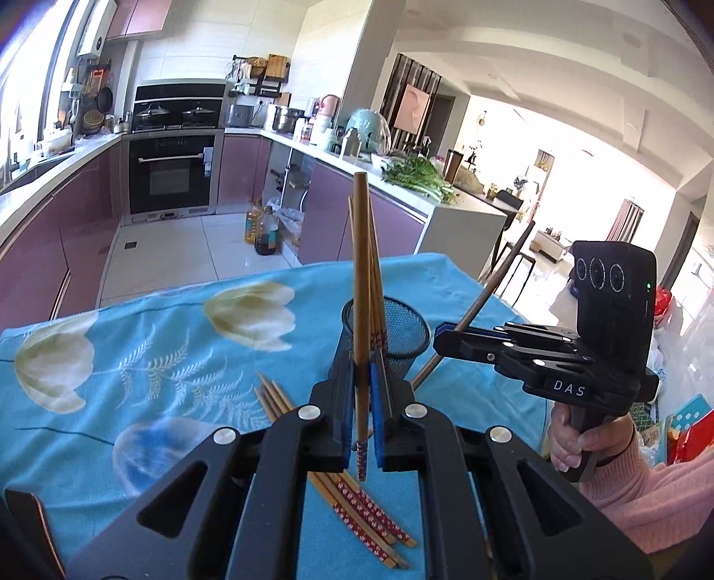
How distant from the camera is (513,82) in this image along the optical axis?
2.591m

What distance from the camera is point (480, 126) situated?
402.6cm

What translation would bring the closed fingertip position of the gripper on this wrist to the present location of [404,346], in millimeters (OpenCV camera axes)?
(45, 23, 138)

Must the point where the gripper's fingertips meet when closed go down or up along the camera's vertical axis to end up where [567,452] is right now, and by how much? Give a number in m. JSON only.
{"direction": "down", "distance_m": 0.091}

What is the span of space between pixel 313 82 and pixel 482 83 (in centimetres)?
311.4

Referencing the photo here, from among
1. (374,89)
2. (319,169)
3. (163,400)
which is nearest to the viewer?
(163,400)

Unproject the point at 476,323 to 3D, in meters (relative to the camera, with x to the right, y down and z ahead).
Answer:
(0.214, 0.063, 0.472)

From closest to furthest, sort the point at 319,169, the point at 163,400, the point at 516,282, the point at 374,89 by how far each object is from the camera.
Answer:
1. the point at 163,400
2. the point at 319,169
3. the point at 374,89
4. the point at 516,282

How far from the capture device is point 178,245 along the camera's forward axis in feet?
5.469

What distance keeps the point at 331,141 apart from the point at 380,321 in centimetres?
152.7

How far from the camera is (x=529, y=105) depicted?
3.019 m

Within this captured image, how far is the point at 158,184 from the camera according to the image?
167.6 cm

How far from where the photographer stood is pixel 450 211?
34.25 inches

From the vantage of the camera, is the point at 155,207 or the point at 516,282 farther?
the point at 516,282

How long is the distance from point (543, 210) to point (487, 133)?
2.028 m

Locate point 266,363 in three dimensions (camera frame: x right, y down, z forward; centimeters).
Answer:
(-10.8, 8.6, 29.5)

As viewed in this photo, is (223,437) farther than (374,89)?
No

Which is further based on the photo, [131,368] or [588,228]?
[588,228]

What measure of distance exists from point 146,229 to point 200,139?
84.9 centimetres

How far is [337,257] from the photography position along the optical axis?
1352mm

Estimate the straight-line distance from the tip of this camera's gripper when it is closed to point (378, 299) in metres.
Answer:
0.036

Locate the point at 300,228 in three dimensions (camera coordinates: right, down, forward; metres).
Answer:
(-0.373, -0.375, 1.660)

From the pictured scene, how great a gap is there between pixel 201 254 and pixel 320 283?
1621 millimetres

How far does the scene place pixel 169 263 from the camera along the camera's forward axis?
4.895 feet

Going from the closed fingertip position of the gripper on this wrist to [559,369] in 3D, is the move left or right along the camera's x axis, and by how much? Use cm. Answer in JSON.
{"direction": "right", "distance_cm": 11.1}

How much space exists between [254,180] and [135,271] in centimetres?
133.1

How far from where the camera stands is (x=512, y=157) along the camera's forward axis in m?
4.600
